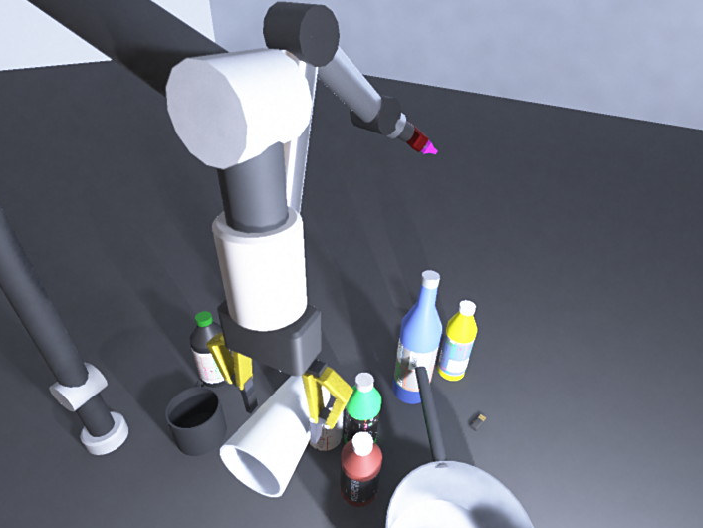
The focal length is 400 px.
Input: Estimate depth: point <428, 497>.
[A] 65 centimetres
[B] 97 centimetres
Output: A
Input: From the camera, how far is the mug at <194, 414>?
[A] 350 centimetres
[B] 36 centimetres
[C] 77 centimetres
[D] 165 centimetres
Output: C
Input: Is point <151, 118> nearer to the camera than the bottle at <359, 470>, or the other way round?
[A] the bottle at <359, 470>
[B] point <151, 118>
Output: A
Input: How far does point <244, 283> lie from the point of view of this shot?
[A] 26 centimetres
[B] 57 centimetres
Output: A
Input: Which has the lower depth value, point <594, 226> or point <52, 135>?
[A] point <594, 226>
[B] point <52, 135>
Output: A
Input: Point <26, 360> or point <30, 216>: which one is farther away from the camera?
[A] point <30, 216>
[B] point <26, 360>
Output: A
